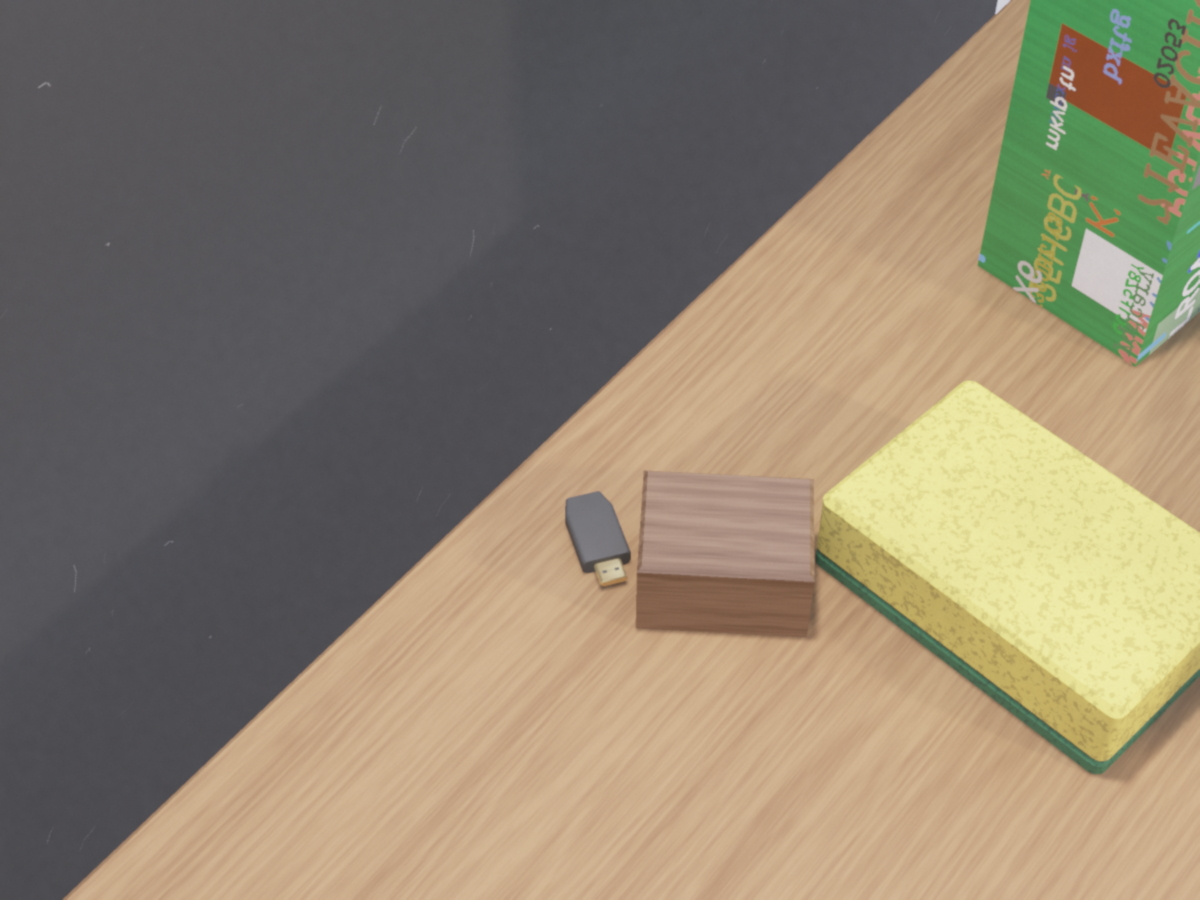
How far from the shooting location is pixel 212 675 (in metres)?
0.74

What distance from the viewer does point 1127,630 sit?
0.53 metres

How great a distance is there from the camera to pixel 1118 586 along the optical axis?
539 millimetres

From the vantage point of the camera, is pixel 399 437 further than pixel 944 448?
Yes

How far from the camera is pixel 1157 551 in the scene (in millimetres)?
546

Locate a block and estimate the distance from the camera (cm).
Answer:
[725,554], 54.8 cm

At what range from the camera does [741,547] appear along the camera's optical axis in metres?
0.55

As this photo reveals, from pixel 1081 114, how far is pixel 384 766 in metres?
0.28

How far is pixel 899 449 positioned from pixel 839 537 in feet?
0.10

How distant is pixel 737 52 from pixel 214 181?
1.014 ft

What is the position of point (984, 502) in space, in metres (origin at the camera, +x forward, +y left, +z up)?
(0.558, -0.108, -0.015)

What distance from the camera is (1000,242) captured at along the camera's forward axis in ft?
2.12

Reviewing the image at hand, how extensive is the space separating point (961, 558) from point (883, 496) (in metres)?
0.03

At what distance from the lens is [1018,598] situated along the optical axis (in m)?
0.54

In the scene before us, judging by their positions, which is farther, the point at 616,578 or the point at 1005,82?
the point at 1005,82

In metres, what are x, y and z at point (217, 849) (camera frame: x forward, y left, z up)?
(0.522, 0.100, -0.105)

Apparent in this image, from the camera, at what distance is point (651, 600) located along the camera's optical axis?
55.5 centimetres

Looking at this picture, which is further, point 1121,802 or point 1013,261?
point 1013,261
